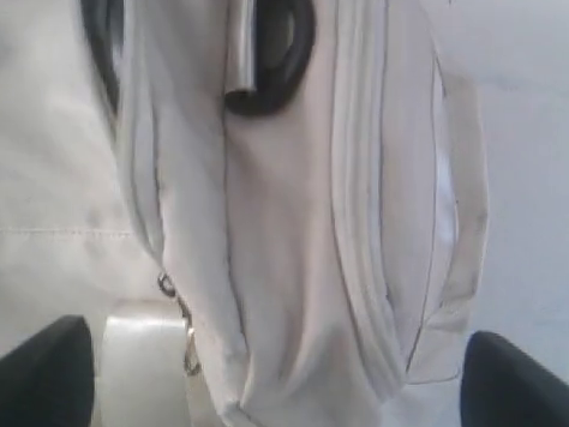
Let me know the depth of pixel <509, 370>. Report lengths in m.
I'd estimate 0.101 meters.
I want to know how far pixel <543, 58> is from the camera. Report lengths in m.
Looks like 0.374 meters.
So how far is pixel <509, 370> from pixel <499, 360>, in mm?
I'd say 4 millimeters.
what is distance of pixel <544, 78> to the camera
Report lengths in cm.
It's roughly 37.1 centimeters from the lens.
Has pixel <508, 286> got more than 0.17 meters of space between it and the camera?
Yes
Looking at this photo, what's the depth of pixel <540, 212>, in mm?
About 354 millimeters.
